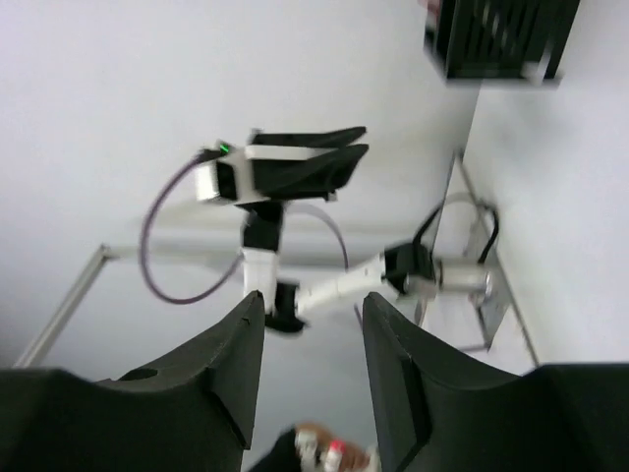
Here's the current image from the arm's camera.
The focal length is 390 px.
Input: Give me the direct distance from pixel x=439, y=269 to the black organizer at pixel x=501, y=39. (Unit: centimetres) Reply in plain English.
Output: roughly 34.1 cm
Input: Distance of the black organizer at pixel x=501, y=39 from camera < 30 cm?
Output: Nope
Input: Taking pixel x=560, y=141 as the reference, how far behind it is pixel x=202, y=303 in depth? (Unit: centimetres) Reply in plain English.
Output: About 88.5 cm.
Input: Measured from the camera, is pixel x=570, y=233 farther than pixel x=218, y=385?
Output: Yep
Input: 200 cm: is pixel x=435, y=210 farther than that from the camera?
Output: Nope
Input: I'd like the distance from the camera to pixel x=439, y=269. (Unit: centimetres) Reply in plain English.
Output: Pixel x=439, y=269 sits about 63.3 cm away.
